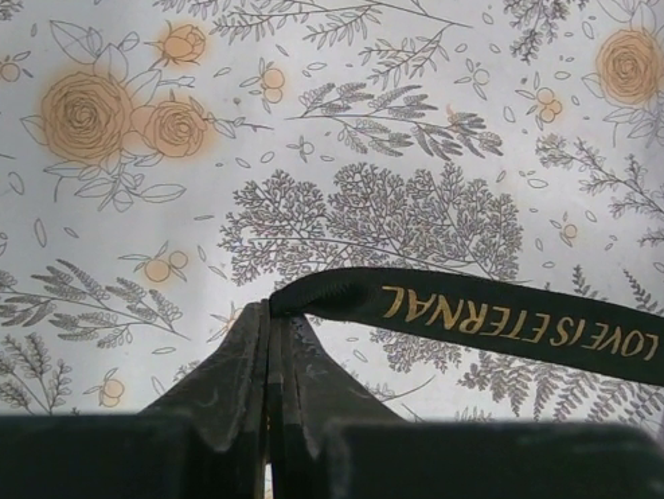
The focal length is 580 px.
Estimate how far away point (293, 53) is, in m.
0.276
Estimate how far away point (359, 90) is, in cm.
28.2
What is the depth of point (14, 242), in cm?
26.2
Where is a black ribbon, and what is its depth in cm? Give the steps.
Position in the image: (558, 330)
Opposite edges: (559, 364), (570, 296)
Size in pixels = √((570 - 559)² + (364 - 296)²) = 69 px
Real size ≈ 2.0 cm
Depth = focal length × real size / size in pixels = 580 × 2.0 / 69 = 16.8 cm
